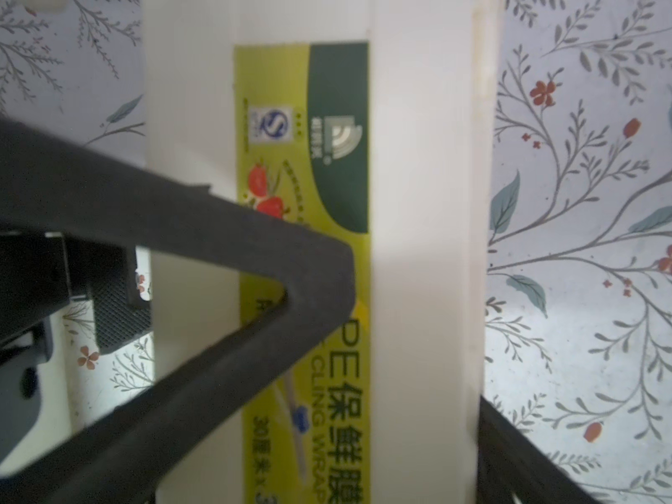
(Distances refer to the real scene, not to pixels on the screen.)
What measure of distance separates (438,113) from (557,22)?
0.513 ft

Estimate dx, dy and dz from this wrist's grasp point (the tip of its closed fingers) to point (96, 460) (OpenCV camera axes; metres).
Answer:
(-0.033, -0.022, -0.057)

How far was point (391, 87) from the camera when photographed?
0.06m

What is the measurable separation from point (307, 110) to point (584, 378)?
0.19m

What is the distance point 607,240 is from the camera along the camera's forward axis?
151 millimetres

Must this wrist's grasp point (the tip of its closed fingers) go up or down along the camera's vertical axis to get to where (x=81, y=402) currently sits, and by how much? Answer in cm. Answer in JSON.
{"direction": "down", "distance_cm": 3.9}

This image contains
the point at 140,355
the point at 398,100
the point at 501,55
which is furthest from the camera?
the point at 140,355

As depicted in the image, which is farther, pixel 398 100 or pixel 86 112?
pixel 86 112

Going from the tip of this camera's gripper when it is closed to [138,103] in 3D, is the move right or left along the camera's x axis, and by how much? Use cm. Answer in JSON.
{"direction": "left", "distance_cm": 11.8}

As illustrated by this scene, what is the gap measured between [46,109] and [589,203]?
1.054ft

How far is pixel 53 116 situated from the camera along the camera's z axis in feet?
0.56

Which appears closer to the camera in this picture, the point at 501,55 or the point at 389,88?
the point at 389,88

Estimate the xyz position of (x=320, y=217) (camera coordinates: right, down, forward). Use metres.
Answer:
(-0.004, -0.008, 0.065)

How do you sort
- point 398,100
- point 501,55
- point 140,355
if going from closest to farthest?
1. point 398,100
2. point 501,55
3. point 140,355

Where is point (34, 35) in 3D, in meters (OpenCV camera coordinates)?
(-0.188, -0.126, 0.170)

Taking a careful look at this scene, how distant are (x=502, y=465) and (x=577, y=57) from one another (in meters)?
0.19

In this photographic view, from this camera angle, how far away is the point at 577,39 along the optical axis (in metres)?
0.15

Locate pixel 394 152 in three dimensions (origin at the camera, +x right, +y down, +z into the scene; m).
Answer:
(0.013, -0.021, 0.062)

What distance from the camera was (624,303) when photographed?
15.2 cm

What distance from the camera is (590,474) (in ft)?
0.51

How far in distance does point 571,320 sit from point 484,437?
4.70 inches

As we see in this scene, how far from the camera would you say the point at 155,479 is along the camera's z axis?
0.04m

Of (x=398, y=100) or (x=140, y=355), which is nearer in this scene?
(x=398, y=100)

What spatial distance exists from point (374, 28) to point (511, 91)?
131 millimetres

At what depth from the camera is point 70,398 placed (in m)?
0.18

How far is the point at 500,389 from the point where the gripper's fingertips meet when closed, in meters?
0.11

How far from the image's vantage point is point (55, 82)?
0.17 meters
